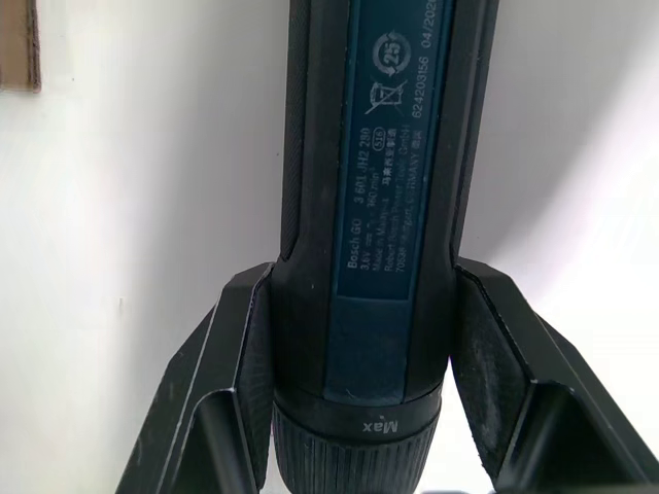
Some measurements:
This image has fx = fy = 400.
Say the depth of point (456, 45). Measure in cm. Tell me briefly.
Point (456, 45) appears at a camera distance of 6 cm.
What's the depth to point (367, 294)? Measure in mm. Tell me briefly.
The estimated depth of point (367, 294) from the camera is 70 mm.
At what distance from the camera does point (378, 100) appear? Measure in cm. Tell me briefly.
The camera is separated from point (378, 100) by 6 cm.
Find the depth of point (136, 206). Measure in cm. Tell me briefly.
Point (136, 206) appears at a camera distance of 12 cm.
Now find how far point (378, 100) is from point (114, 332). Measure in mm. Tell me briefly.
The Euclidean distance from point (114, 332) to point (378, 100) measures 117 mm.
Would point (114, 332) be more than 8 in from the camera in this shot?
no
